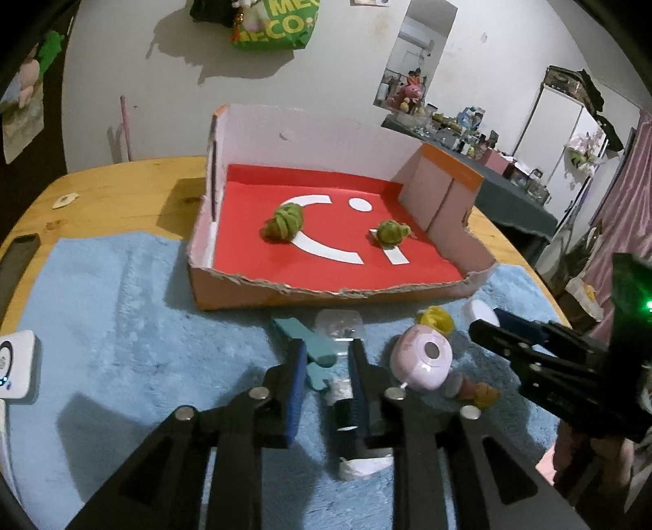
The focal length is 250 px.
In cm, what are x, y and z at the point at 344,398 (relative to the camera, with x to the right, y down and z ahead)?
(1.1, 6.7, 13.2)

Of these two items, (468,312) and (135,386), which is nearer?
(135,386)

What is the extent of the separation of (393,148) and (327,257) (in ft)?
0.69

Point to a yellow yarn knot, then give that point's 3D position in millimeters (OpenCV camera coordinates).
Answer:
(436, 320), at (99, 34, 206)

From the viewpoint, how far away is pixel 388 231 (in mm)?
256

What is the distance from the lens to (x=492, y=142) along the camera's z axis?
129.3 cm

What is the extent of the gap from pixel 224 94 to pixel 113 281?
1169 mm

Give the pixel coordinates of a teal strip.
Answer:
[310,343]

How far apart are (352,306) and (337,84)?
4.157ft

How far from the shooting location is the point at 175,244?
20.2 cm

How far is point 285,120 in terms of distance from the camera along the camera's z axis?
0.837ft

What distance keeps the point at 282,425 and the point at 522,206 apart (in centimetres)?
140.0

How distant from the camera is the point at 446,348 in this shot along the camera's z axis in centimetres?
16.6

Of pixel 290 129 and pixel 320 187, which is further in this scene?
pixel 320 187

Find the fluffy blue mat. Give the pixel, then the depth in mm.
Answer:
(122,306), 141 mm

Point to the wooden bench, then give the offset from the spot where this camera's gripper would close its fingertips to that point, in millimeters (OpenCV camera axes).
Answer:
(122, 179), offset (-317, -195, 137)

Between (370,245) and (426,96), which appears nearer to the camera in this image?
(370,245)

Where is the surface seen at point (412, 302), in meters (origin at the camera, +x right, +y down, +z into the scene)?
(0.080, 0.018, 0.222)

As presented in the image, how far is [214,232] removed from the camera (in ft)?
0.72

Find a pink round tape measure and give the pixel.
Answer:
(424, 359)

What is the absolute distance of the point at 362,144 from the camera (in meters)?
0.30

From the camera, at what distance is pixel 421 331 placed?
172 mm
